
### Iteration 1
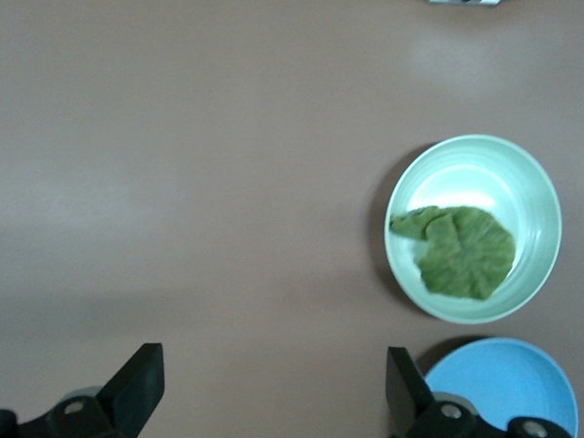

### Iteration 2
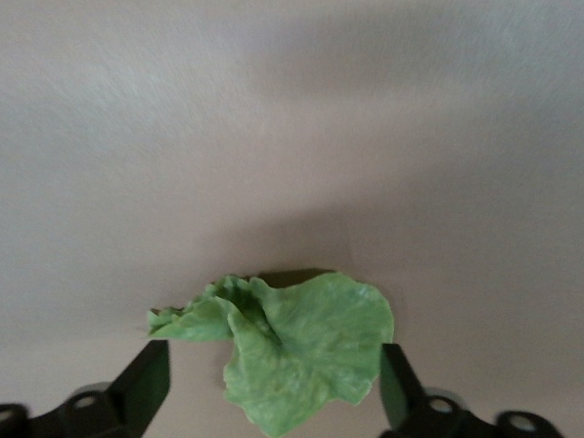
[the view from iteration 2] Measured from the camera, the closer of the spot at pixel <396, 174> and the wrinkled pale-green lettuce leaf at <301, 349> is the spot at pixel <396, 174>.
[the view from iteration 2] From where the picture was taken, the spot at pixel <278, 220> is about 20.7 centimeters away.
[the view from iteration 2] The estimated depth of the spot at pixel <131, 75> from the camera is 18.4 centimeters.
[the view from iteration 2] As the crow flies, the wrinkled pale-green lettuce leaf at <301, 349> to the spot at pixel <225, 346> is 4.8 centimeters.
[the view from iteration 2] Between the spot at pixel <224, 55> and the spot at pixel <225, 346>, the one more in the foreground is the spot at pixel <224, 55>.
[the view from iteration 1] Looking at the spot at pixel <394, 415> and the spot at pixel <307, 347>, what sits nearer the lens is the spot at pixel <394, 415>.
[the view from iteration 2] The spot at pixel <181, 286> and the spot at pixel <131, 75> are 11.6 centimeters apart.
